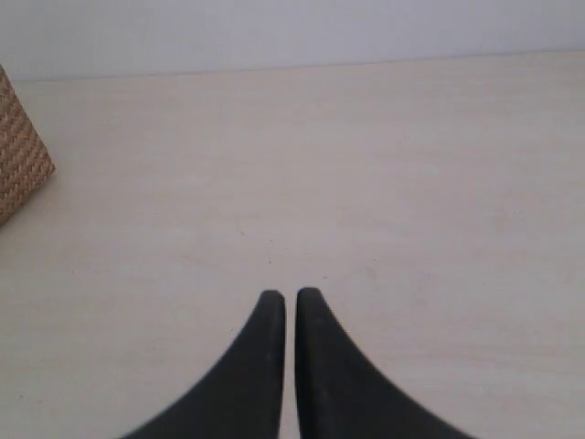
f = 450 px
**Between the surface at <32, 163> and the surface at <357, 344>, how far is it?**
0.36 meters

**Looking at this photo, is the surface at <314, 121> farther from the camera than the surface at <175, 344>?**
yes

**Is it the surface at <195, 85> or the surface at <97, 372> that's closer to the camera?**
the surface at <97, 372>

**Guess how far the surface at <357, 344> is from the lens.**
0.29 meters

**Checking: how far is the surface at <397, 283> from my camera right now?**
0.33 meters

